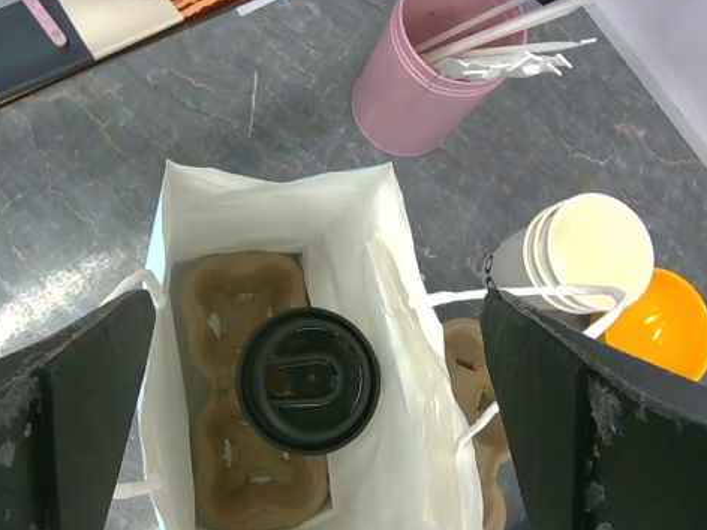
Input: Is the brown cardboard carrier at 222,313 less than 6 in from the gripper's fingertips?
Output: no
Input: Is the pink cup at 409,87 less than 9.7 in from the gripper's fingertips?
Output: no
